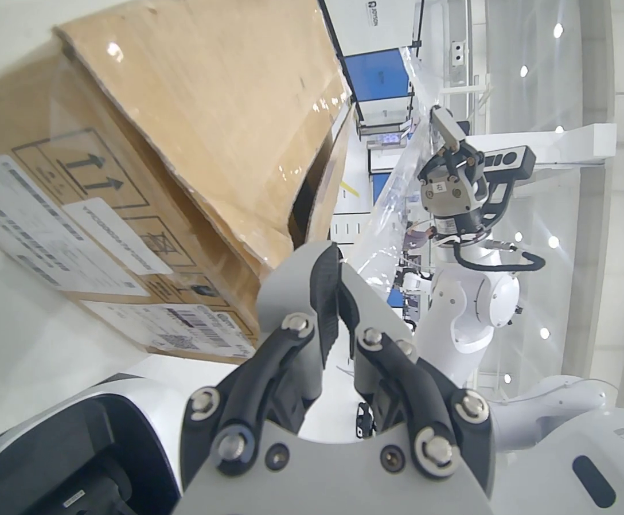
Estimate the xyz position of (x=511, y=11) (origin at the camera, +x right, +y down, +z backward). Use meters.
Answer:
(3.775, -4.739, -4.663)

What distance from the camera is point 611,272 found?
383.9 cm

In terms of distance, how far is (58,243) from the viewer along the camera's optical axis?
15.6 cm

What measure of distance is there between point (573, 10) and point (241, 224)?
689.7 centimetres

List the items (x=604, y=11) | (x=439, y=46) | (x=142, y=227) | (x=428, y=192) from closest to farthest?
(x=142, y=227) → (x=428, y=192) → (x=604, y=11) → (x=439, y=46)

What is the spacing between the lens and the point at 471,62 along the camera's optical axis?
5.090m

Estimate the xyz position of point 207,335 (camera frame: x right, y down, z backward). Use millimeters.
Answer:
(-77, 58, -207)

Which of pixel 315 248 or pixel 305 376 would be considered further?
pixel 315 248

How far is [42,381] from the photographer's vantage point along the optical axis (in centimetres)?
20.1

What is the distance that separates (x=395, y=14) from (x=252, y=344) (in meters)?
3.698

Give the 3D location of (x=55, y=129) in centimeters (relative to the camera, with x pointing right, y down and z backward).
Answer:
(-9.0, -4.5, -9.8)

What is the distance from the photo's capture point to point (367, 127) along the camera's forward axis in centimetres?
521.2

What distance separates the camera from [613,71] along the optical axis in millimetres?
3357

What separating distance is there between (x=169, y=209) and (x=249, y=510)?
107mm

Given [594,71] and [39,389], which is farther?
[594,71]

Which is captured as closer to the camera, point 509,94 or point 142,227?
point 142,227

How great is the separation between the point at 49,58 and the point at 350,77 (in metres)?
4.571

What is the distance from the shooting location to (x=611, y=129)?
3587mm

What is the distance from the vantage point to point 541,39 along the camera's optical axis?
435.7 centimetres

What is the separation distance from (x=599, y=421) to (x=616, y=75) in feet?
19.525

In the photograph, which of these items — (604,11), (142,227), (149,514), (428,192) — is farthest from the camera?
(604,11)

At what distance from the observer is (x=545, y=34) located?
4.249 m

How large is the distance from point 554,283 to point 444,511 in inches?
268.75
